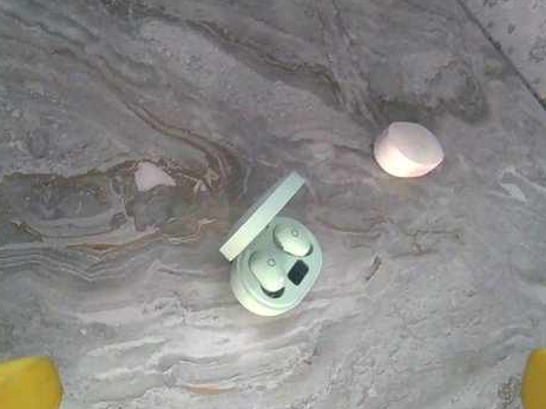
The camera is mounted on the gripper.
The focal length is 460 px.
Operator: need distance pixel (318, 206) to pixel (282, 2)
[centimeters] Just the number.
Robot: 21.8
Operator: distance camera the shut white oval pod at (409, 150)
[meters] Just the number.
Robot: 0.345
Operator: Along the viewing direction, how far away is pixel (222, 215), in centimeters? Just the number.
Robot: 26.0
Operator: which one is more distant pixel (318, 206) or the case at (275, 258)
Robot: pixel (318, 206)
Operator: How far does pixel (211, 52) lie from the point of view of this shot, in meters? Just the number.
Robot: 0.331
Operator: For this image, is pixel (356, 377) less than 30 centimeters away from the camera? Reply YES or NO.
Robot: YES
